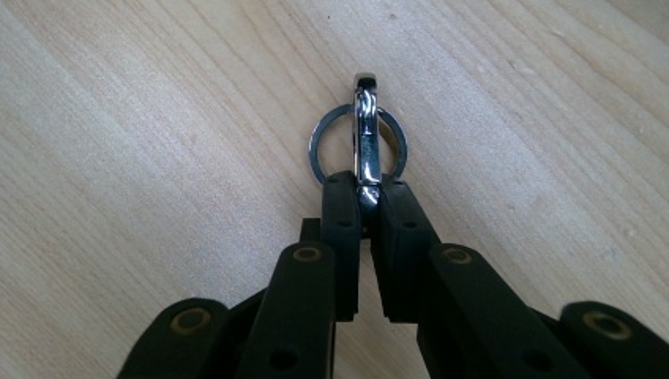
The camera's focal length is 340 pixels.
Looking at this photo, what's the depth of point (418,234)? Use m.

0.071

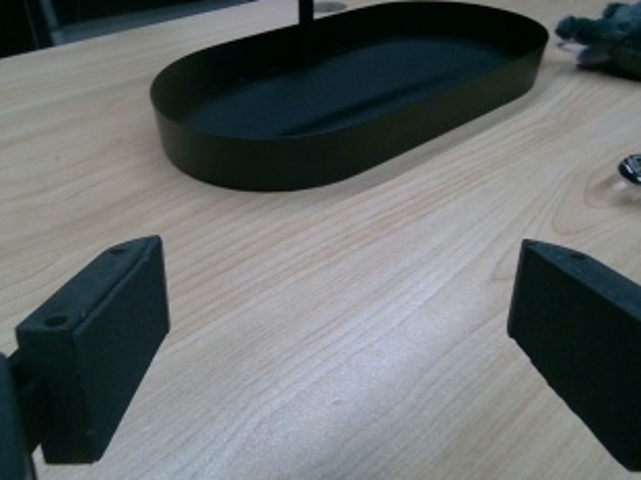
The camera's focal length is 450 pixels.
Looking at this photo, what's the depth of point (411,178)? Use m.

0.240

